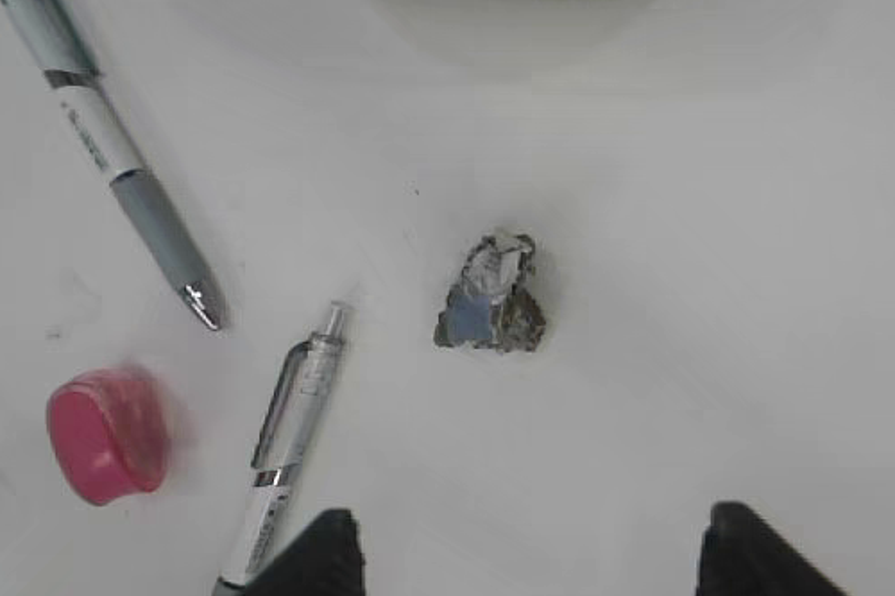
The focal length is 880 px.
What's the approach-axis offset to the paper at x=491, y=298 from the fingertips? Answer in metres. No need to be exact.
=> 0.14 metres
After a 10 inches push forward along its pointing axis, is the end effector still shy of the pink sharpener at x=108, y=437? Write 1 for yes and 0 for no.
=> 0
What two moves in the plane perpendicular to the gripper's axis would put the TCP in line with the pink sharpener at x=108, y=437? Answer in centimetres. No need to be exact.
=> left 12 centimetres / down 6 centimetres
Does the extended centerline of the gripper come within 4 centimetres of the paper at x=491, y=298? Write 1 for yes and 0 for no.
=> 1
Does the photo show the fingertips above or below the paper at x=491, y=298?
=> below
